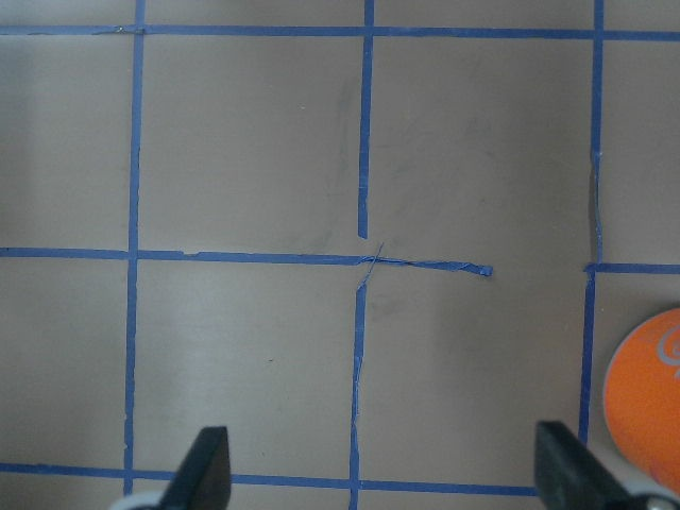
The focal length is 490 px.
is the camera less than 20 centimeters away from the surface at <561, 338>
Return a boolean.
false
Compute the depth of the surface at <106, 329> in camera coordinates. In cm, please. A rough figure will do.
About 53 centimeters from the camera.
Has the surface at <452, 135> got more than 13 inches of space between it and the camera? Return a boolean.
true
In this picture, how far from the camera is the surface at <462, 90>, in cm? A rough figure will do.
It's about 51 centimeters away.
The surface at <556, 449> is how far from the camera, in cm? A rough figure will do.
It's 13 centimeters away.
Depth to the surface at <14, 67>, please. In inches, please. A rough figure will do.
Around 21 inches.
